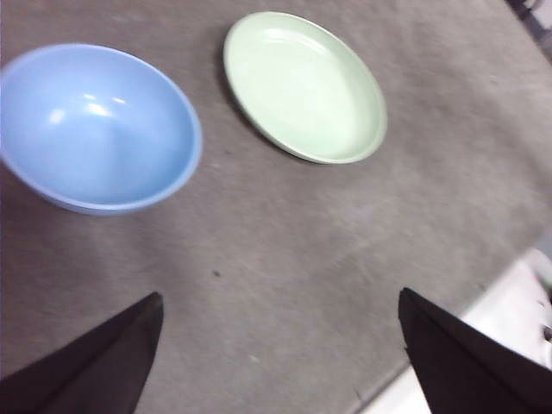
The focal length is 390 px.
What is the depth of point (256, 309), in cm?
33.0
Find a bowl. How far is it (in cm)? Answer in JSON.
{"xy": [93, 125], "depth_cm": 32.3}
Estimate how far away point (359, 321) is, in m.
0.370
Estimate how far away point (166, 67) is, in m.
0.391
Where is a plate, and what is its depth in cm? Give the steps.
Location: (304, 84)
Opposite edges: (236, 21), (369, 154)
Apparent size = √((369 − 236)² + (154 − 21)²) = 188 px
Physical size ≈ 20.6 cm
Distance = focal length × physical size ÷ apparent size = 390 × 20.6 ÷ 188 = 42.7 cm
